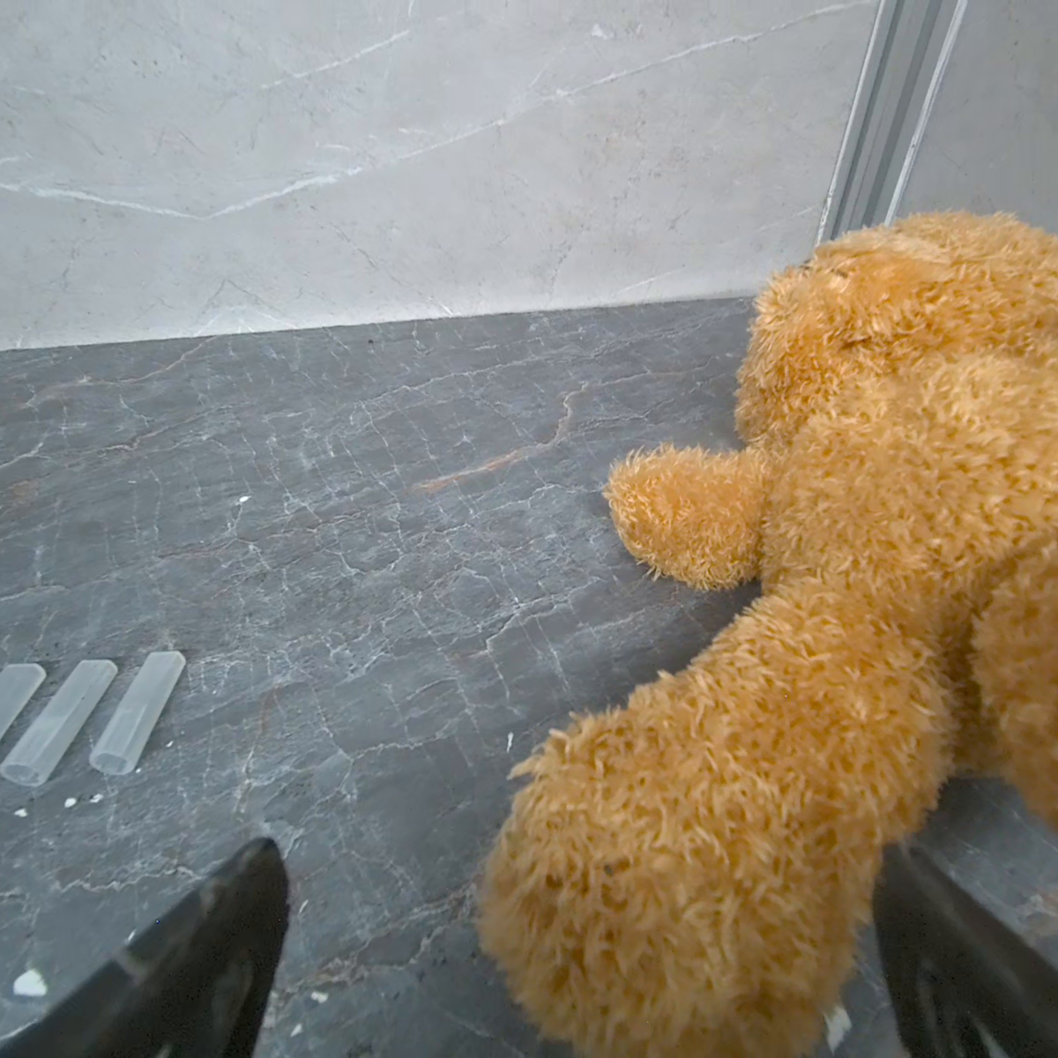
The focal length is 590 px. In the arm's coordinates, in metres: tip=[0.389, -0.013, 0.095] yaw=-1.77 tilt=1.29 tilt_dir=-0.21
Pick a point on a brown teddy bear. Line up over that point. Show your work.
Brown teddy bear: pixel (1010, 614)
Going straight down, the gripper lands at: (589, 905)
Gap right in the image: about 0.093 m
Gap up in the image: about 0.049 m
Image right, in the arm's axes = (cos(yaw), sin(yaw)) = (cos(-1.77), sin(-1.77)) = (-0.198, -0.980)
Image up, in the arm's axes = (-sin(yaw), cos(yaw)) = (0.980, -0.198)
Move = gap right * image right + gap up * image up = 0.093 * (-0.198, -0.980) + 0.049 * (0.980, -0.198) = (0.030, -0.101) m
Goal = tip + move = (0.389, -0.013) + (0.030, -0.101) = (0.419, -0.114) m
Distance to move = sqrt(0.030^2 + (-0.101)^2) = 0.105 m
Lined up before the move (within 0.02 m)? 0.105 >= 0.02, so no
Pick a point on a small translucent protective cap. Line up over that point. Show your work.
Small translucent protective cap: pixel (117, 751)
Going straight down, the gripper lands at: (589, 905)
Gap right in the image: about -0.145 m
Gap up in the image: about 0.054 m
Image right, in the arm's axes = (cos(yaw), sin(yaw)) = (cos(-1.77), sin(-1.77)) = (-0.198, -0.980)
Image up, in the arm's axes = (-sin(yaw), cos(yaw)) = (0.980, -0.198)
Move = gap right * image right + gap up * image up = -0.145 * (-0.198, -0.980) + 0.054 * (0.980, -0.198) = (0.082, 0.131) m
Goal = tip + move = (0.389, -0.013) + (0.082, 0.131) = (0.471, 0.118) m
Distance to move = sqrt(0.082^2 + 0.131^2) = 0.155 m
Lined up before the move (within 0.02 m)? 0.155 >= 0.02, so no
